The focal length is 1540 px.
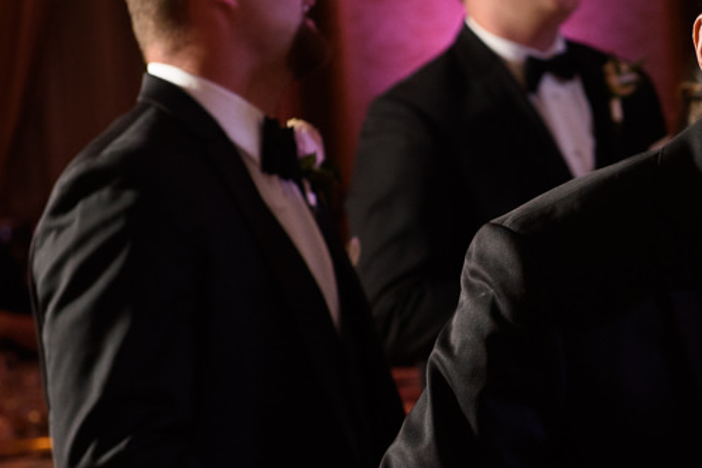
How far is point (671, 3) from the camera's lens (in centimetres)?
722

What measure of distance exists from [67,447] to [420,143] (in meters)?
1.43

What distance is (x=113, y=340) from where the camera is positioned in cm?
202

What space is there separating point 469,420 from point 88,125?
23.1 feet

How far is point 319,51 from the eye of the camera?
245cm

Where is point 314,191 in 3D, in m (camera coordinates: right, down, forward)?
(-0.06, -0.07, 2.45)

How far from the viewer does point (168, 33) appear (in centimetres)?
235

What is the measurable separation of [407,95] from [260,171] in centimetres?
114

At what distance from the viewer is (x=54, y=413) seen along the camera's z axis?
2109mm

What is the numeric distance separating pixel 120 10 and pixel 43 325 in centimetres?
610

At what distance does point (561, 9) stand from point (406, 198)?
0.74 meters

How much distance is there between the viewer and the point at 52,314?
2109 mm

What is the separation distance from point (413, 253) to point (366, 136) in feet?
1.27

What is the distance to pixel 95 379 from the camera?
6.66 feet

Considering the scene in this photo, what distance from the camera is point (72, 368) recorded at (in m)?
2.07

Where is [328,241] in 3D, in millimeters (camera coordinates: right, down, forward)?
(-34, 11, 2399)

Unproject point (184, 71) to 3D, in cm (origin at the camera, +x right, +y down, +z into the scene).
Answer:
(-25, -24, 234)

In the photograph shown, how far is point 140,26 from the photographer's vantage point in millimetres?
2384
